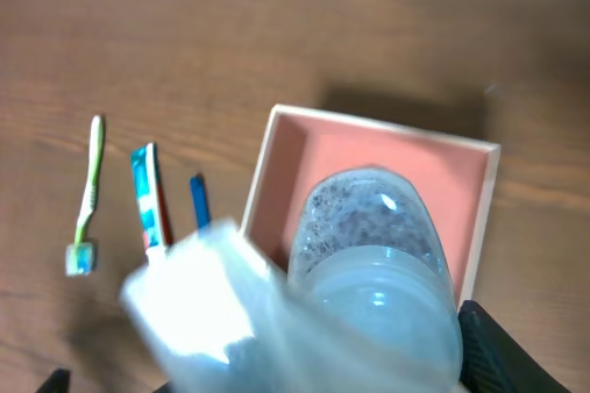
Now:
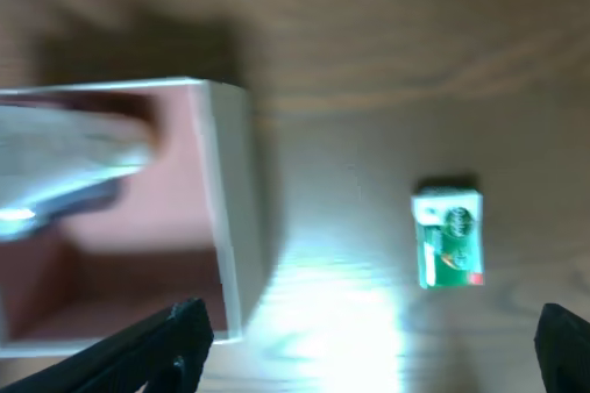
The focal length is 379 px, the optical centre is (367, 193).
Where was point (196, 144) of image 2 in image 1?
[423, 198]
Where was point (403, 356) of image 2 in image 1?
out of view
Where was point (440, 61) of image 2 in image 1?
out of view
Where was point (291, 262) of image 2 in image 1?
hidden
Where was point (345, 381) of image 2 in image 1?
out of view
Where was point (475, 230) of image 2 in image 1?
out of view
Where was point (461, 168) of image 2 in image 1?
out of view
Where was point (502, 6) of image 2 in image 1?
out of view
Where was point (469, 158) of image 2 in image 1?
out of view
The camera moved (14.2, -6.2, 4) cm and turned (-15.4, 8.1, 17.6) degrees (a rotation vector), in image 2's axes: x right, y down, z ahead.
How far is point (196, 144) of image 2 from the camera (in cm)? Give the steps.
In image 1: (423, 198)
Lens distortion: small
Without the rotation = (423, 198) rotated by (15.4, -8.1, -17.6) degrees = (354, 86)
Shift in x = 354 - 196 = 158 px
Pixels from centre = 354 - 367 = -13 px
Depth = (focal length * move right - pixels from centre * move ahead) / shift = (379 * 14.2 - (-13) * 4) / 158 = (5381.8 - (-52)) / 158 = 5433.8 / 158 = 34.4 cm
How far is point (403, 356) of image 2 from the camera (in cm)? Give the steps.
In image 1: out of view, so can't triangulate
Estimated depth ~ 38.7 cm
